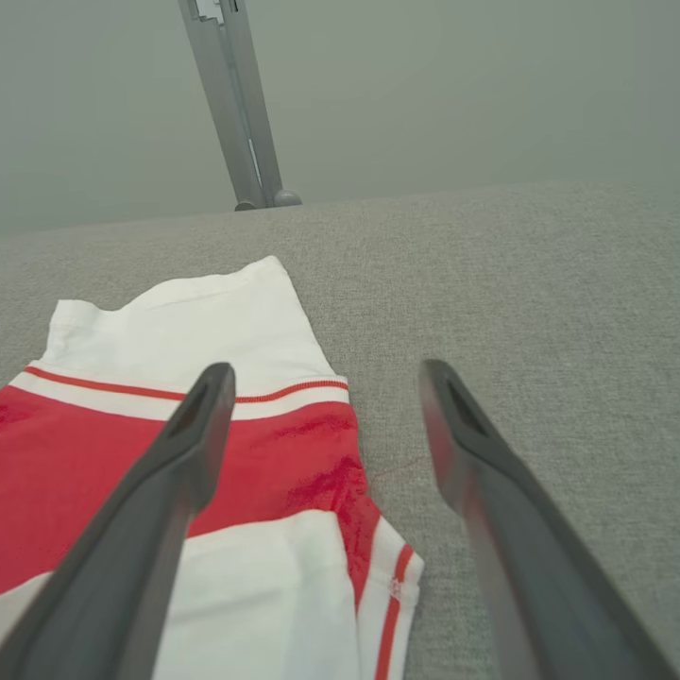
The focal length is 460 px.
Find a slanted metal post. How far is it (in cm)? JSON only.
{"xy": [238, 104], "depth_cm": 53.9}
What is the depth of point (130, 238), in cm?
34.4
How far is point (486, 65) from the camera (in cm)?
48.7
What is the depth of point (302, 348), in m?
0.225
